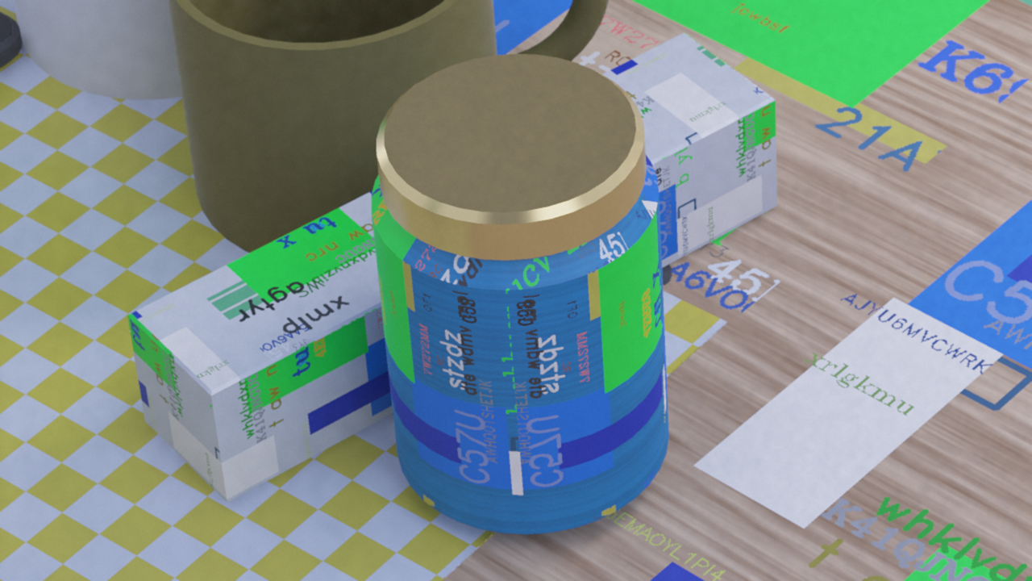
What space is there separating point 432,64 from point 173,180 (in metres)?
0.105

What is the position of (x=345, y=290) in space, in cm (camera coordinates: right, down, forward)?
(-4.4, 0.0, 96.2)

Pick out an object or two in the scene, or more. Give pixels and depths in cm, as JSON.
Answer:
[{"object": "jar", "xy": [522, 293], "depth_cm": 88.5}]

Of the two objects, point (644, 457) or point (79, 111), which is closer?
point (644, 457)

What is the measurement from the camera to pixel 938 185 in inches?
41.01

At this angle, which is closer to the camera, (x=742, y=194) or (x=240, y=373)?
(x=240, y=373)

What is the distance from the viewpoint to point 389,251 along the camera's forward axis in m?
0.899

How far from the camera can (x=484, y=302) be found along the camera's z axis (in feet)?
2.914

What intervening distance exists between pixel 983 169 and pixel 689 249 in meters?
0.089

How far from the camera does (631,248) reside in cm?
89.4

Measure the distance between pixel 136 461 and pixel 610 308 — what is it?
14.9cm

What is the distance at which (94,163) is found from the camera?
1.070 metres

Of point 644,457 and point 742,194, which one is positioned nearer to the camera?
point 644,457

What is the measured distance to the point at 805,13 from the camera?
3.624 ft

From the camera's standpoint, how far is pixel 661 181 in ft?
3.283

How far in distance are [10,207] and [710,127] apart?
0.204 metres

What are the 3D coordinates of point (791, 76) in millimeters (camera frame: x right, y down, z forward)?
(80, -62, 1082)

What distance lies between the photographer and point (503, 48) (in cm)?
110.0
